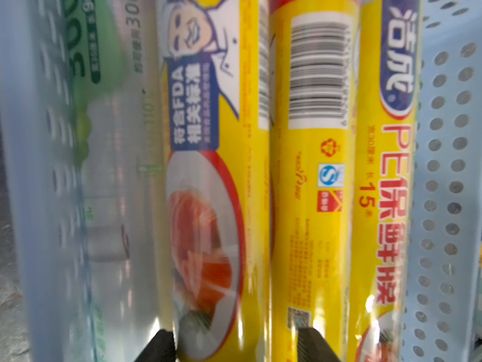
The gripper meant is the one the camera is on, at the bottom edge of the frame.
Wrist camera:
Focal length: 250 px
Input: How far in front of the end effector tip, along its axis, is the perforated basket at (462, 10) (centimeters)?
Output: 12.6 centimeters
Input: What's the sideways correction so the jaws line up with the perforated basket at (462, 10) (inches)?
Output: right by 5.6 inches
